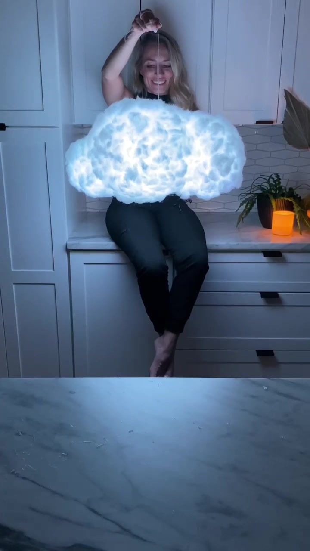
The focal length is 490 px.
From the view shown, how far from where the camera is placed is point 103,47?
6.98 ft

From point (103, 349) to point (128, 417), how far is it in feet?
4.86

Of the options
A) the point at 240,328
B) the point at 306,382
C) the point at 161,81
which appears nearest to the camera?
the point at 306,382

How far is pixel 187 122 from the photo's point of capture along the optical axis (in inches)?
34.0

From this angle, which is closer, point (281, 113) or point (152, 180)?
point (152, 180)

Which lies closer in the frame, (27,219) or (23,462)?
(23,462)

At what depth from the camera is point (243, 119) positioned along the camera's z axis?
223 centimetres

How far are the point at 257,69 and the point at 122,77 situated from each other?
59cm

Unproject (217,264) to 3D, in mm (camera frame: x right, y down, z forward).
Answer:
(272, -48, 2139)

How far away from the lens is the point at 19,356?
2.29 m

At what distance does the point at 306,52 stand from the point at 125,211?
1.06 m

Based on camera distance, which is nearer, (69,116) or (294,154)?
(69,116)

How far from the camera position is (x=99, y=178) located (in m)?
0.93

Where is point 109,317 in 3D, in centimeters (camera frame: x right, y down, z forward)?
(-21, 19, 221)

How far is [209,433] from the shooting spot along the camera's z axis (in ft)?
2.49

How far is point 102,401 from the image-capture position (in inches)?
33.0

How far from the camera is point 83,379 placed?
0.90 metres

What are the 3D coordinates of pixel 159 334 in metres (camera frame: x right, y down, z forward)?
(0.02, 0.25, 2.09)

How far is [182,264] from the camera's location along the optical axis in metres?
1.95

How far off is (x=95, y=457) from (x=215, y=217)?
1.96 meters

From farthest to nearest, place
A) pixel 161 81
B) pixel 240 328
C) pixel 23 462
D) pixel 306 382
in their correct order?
pixel 240 328, pixel 161 81, pixel 306 382, pixel 23 462

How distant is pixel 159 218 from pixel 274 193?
1.85ft

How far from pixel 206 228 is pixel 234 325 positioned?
473 mm
